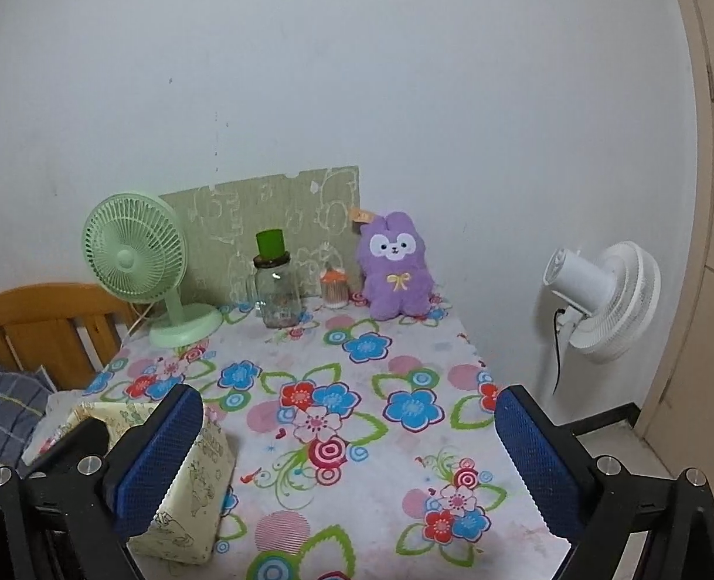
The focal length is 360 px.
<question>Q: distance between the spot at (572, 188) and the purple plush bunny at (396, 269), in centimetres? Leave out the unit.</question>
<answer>51.4</answer>
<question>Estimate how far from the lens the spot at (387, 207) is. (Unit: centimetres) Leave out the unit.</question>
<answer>76.9</answer>
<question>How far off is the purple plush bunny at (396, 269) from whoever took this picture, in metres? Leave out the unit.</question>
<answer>0.688</answer>
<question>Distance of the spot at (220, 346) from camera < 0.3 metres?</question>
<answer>no</answer>
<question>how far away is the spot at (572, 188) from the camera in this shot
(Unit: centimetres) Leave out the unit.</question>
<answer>76.1</answer>
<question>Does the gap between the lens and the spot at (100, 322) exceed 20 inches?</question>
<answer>yes</answer>
